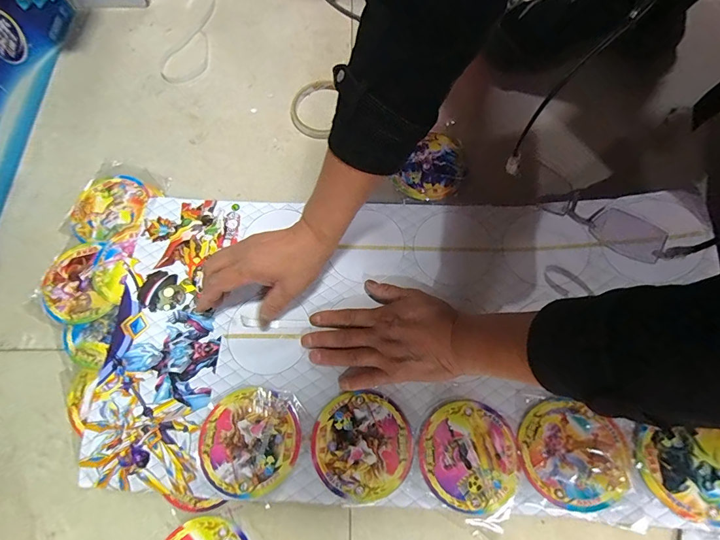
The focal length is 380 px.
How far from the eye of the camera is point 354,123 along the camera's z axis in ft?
1.072

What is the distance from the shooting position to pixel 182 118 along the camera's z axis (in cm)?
52.2

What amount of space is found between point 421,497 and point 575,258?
0.294 m

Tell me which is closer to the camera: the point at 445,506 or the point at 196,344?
the point at 445,506

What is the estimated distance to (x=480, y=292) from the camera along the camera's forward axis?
426 millimetres

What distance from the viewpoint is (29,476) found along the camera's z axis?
0.384 meters

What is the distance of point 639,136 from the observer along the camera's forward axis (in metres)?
0.490

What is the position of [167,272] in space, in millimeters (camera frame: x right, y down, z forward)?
(-219, 3, 439)

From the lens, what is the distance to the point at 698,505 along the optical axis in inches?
13.19

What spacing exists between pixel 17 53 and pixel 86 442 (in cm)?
51.1

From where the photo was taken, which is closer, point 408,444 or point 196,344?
point 408,444

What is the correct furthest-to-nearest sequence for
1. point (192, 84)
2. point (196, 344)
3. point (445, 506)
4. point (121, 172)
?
point (192, 84) > point (121, 172) > point (196, 344) > point (445, 506)

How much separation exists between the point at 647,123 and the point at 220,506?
2.179 ft

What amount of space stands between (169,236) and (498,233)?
38.6cm

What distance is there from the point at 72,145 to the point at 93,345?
0.919 feet

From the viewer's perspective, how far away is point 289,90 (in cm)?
53.0

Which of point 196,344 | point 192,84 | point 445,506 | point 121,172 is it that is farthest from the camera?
point 192,84

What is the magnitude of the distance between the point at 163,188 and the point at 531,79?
515mm

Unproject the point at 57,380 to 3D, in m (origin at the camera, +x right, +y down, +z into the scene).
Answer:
(-0.321, 0.118, 0.409)

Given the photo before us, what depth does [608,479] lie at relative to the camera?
0.354 meters

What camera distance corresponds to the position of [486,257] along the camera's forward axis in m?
0.438

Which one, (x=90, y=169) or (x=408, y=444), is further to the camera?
(x=90, y=169)

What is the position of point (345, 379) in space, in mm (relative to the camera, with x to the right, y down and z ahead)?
(-15, 112, 393)
